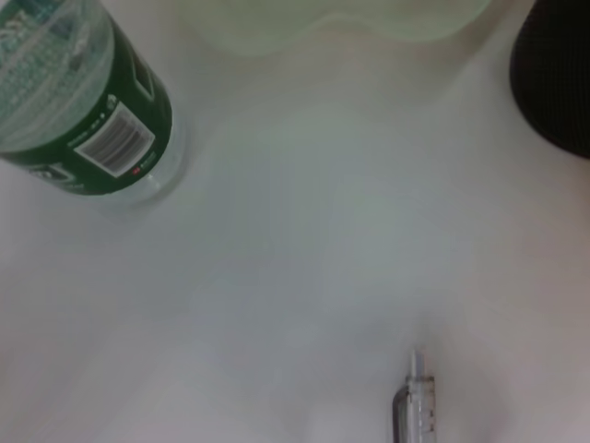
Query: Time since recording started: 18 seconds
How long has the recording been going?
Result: 18 seconds
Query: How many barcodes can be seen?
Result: There is one barcode in view.
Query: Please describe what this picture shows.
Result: A clear container with a green label, a pale green wavy-edged item, a dark rounded object and the tip of a clear pen-like item sit around the edges of a whitish surface.
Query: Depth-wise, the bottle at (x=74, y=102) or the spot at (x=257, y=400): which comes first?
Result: the bottle at (x=74, y=102)
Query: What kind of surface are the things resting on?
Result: They are on a plain, smooth, whitish surface.
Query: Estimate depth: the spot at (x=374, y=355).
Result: 22 centimeters
